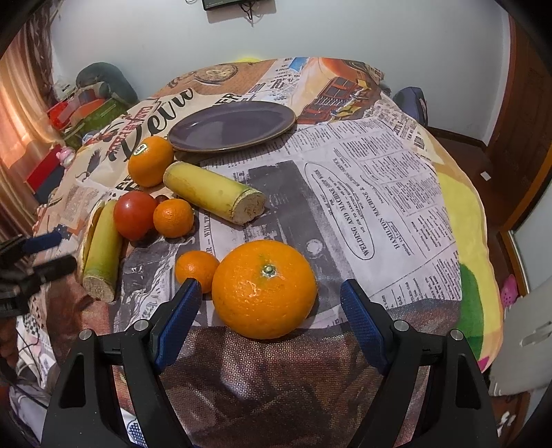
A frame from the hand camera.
Of the orange located at (264,289) and the bench located at (380,193), the one in front from the camera's view is the orange.
Pixel (378,126) is at a depth of 265 millimeters.
With pixel (279,263) set to zero depth, pixel (216,193) sits at 57 millimeters.
From where the picture was taken, the plate located at (231,126) is about 304 millimeters away.
The direct distance between pixel (275,46) and the orange located at (264,289) works out to 1417 millimeters.
Pixel (98,261) is more remote from the camera than pixel (187,323) by 50 millimeters.
